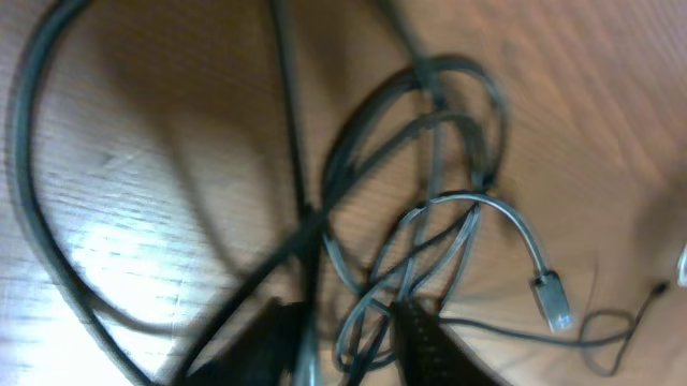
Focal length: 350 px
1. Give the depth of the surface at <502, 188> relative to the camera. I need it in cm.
21.8
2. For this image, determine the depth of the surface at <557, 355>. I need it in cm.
37.4
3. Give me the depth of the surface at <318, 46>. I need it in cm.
13.1
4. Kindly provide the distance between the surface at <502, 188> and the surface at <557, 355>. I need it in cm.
27.1
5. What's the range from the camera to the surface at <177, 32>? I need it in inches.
4.3
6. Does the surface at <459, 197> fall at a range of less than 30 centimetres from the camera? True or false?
true
